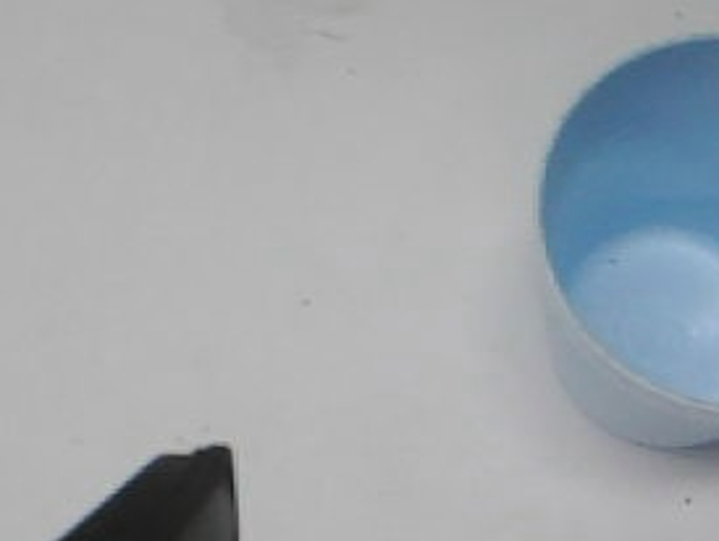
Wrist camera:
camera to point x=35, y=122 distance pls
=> approx. 333 mm
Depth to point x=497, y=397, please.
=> approx. 305 mm
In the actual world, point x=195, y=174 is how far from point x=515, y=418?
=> approx. 100 mm
